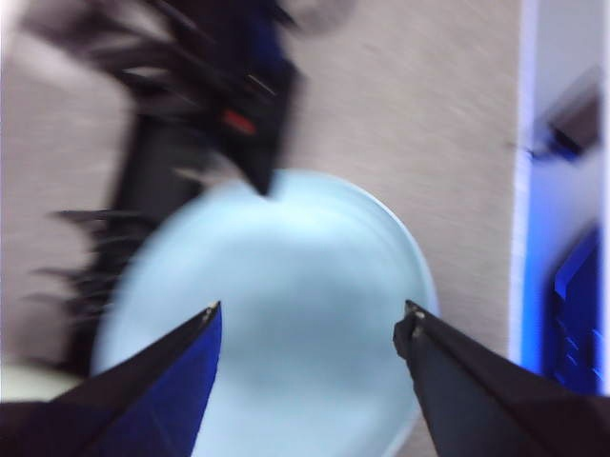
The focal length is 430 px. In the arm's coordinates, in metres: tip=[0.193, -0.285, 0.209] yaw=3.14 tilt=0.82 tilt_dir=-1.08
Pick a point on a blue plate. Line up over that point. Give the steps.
Blue plate: pixel (312, 267)
Going straight down, the gripper lands at: (443, 351)
Gap right in the image ~ -0.063 m
Gap up in the image ~ 0.051 m
Image right, in the arm's axes = (cos(yaw), sin(yaw)) = (cos(3.14), sin(3.14)) = (-1.000, 0.002)
Image up, in the arm's axes = (-sin(yaw), cos(yaw)) = (-0.002, -1.000)
Move = gap right * image right + gap up * image up = -0.063 * (-1.000, 0.002) + 0.051 * (-0.002, -1.000) = (0.063, -0.051) m
Target = tip + move = (0.193, -0.285) + (0.063, -0.051) = (0.256, -0.336) m
Distance to move = sqrt(0.063**2 + (-0.051)**2) = 0.081 m
Lined up before moving (within 0.02 m)? 0.081 >= 0.02, so no
